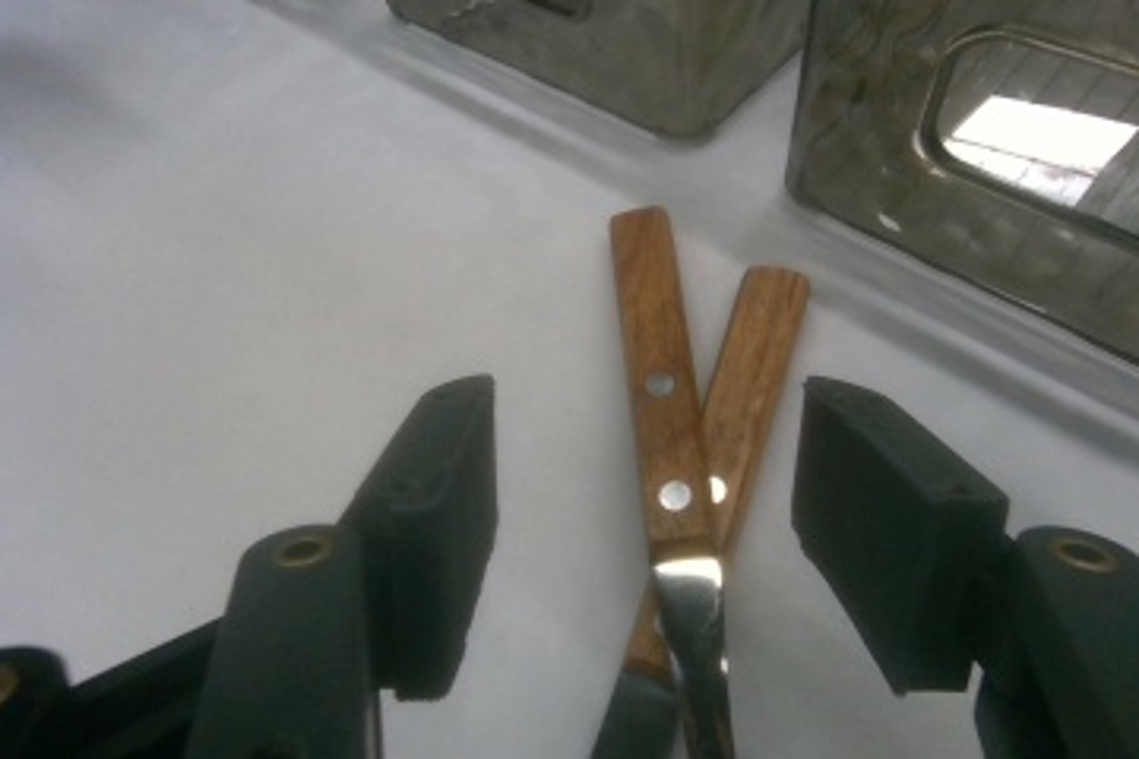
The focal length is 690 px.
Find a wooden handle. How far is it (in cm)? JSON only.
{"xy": [656, 355], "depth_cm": 14.9}
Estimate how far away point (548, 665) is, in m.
0.134
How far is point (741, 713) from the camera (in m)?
0.125
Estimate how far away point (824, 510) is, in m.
0.091
